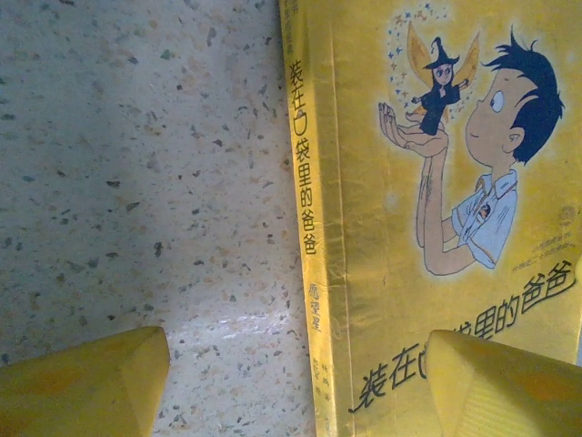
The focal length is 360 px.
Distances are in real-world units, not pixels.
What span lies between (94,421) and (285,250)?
0.072 metres

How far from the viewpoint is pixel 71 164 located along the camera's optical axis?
0.089 metres

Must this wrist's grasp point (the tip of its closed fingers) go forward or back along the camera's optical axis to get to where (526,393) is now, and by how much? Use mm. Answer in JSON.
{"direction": "back", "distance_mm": 33}

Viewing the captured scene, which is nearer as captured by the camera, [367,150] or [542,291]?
[367,150]

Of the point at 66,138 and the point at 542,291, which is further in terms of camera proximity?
the point at 542,291

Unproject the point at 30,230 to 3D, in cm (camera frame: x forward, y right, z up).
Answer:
(8.7, -6.5, -0.3)

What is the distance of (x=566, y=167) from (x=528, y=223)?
31mm

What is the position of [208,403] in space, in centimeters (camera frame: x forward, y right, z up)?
(11.7, -2.7, -6.2)

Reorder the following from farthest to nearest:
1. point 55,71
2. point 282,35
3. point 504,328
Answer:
point 504,328 → point 282,35 → point 55,71

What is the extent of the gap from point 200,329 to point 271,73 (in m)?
0.082

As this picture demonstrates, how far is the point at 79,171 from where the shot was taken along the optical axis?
0.090 meters

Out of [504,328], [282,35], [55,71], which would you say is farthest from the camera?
[504,328]

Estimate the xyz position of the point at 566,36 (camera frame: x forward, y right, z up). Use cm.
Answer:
(13.9, 10.9, 7.2)

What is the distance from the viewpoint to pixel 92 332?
98 mm

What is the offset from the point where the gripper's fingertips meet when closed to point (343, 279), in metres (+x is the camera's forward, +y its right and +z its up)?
(0.023, 0.016, 0.014)

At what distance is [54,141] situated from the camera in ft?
0.284

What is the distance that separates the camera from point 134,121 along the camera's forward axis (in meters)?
0.094

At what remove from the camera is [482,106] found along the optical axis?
129mm

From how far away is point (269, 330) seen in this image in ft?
0.403

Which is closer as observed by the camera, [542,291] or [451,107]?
[451,107]

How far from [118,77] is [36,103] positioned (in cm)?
2.0

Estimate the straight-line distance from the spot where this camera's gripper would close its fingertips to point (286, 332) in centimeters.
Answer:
3.4

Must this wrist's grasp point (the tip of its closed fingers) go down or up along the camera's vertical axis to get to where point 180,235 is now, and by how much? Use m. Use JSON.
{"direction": "up", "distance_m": 0.029}

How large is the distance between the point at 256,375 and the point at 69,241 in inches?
2.92

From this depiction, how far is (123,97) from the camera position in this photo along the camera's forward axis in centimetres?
9.1

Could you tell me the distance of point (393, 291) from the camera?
0.126 m

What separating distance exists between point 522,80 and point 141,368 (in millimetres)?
160
